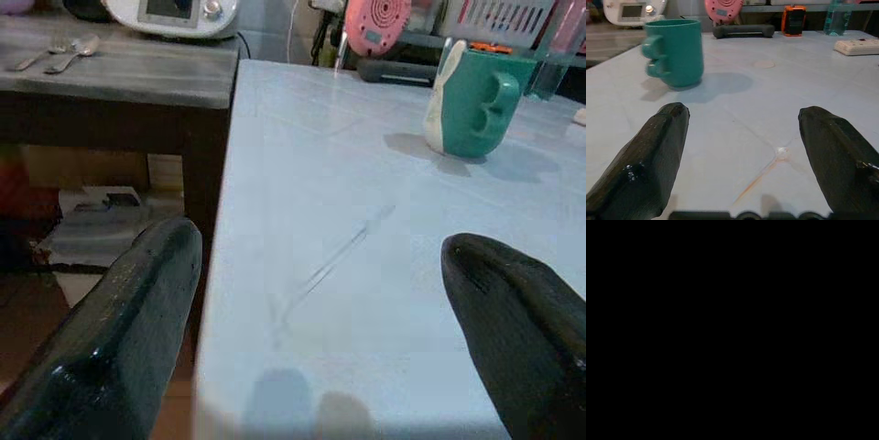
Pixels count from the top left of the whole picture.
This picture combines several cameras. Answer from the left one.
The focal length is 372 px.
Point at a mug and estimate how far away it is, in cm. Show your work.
Location: (471, 103)
Endpoints: (436, 81), (511, 118)
Size in pixels = √((511 − 436)² + (118 − 81)²) = 84 px
True size ≈ 7.8 cm
Depth = focal length × true size ÷ size in pixels = 372 × 7.8 ÷ 84 = 34.5 cm
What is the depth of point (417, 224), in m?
0.25
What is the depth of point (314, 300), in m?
0.17
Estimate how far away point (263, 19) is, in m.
1.06
